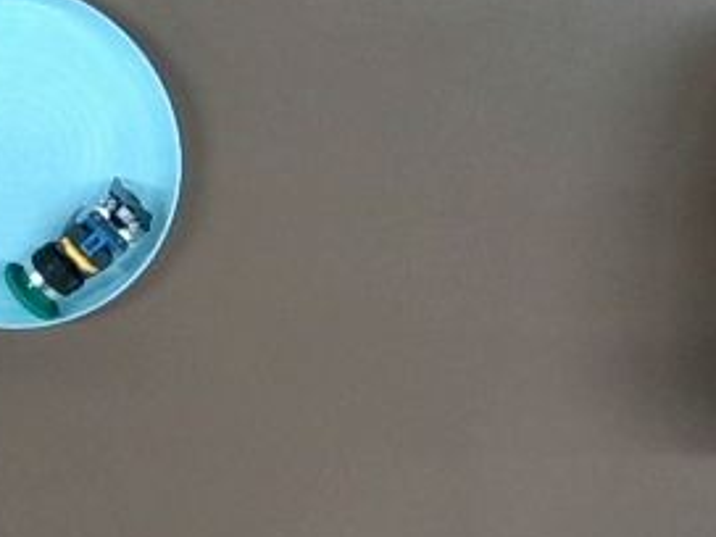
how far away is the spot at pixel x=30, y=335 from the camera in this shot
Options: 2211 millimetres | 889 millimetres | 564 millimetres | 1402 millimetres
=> 564 millimetres
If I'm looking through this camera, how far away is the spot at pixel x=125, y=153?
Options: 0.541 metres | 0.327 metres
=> 0.541 metres
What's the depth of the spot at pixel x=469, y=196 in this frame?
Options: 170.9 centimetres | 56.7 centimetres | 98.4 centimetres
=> 56.7 centimetres
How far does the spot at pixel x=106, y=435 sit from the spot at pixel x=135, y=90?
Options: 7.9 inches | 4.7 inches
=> 7.9 inches
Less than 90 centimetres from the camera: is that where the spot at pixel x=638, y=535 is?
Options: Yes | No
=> Yes
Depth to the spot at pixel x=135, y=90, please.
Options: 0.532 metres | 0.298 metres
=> 0.532 metres
